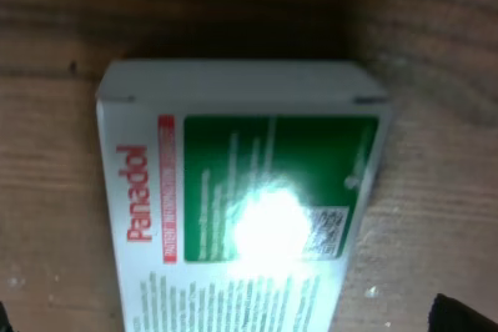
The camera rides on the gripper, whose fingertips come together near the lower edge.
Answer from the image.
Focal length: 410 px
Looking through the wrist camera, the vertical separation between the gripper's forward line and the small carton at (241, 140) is 4.7 cm up.
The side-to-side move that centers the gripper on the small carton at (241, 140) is 0.7 cm to the right.
